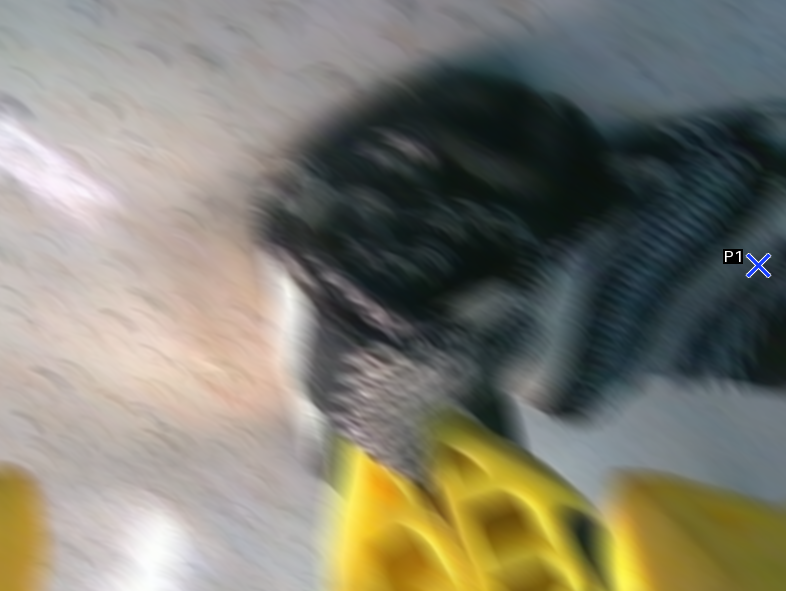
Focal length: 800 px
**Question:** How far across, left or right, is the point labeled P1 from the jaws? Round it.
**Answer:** 0.11 meters right

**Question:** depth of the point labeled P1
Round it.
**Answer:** 0.20 meters

